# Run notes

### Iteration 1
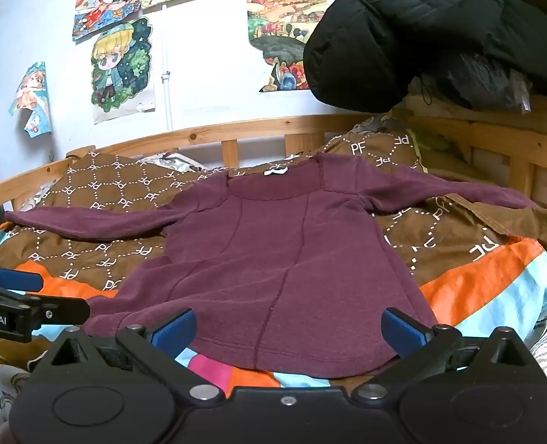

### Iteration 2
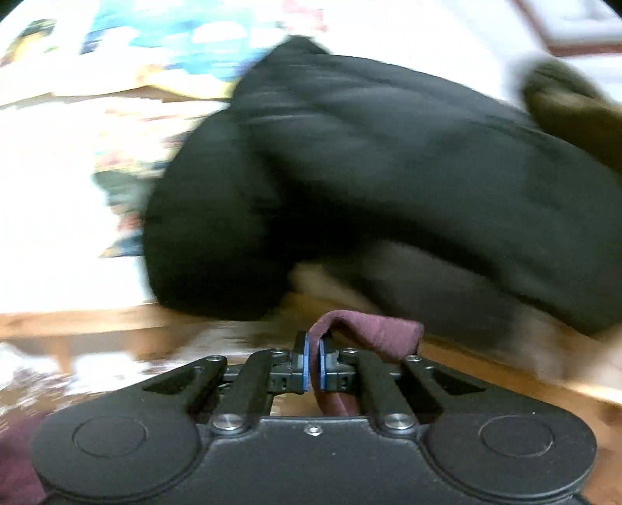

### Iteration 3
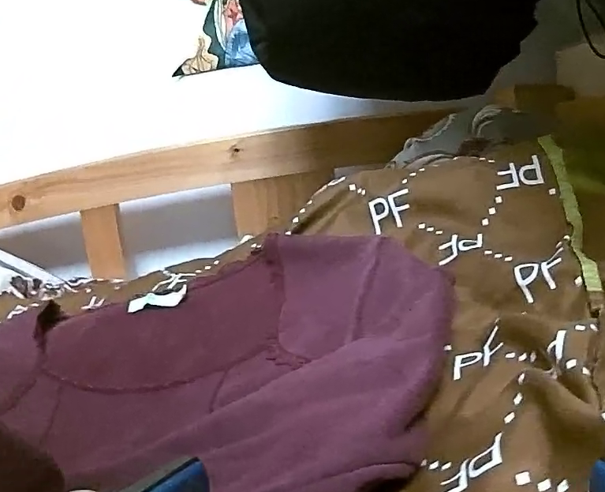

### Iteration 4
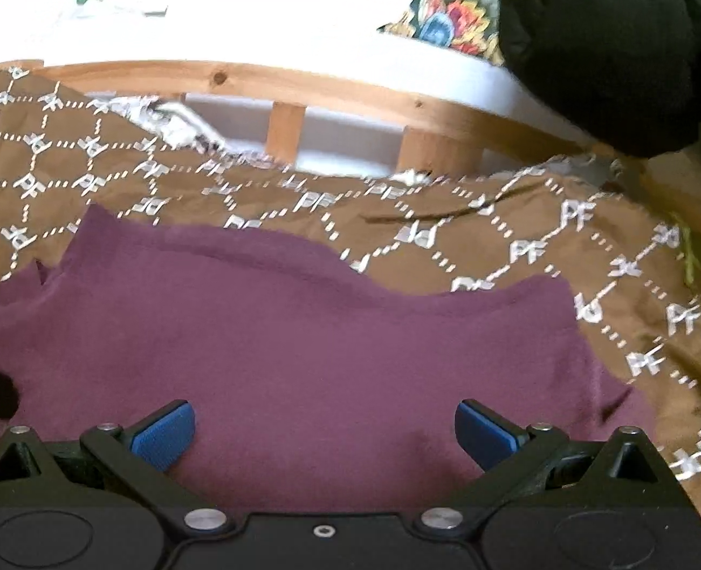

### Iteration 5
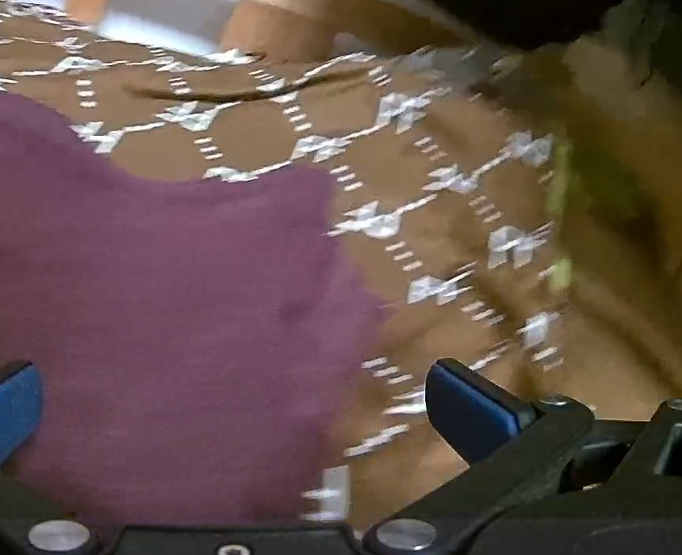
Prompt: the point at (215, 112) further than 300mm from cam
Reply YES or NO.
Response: YES.

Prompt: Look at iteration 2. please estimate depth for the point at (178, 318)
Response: 540mm.

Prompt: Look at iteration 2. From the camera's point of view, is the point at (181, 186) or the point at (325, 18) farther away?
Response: The point at (325, 18) is the farther one.

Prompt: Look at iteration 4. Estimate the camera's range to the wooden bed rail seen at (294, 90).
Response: 514mm.

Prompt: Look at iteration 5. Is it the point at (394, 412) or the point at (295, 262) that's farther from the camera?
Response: The point at (295, 262) is the more distant one.

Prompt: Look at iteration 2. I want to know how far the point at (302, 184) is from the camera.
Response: Roughly 262mm.

